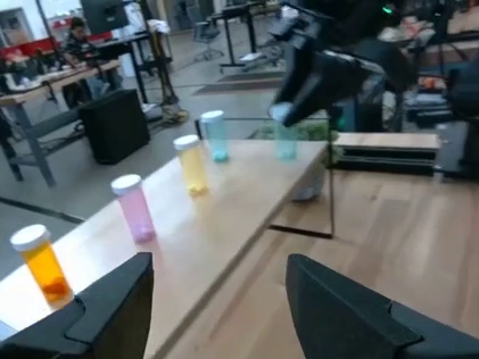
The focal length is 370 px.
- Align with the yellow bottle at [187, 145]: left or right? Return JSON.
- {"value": "left"}
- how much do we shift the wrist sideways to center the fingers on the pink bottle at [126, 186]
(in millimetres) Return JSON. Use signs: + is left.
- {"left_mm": 69}
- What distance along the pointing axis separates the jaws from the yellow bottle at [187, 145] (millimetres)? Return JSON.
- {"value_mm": 297}
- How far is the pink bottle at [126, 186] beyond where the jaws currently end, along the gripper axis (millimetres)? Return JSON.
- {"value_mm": 211}
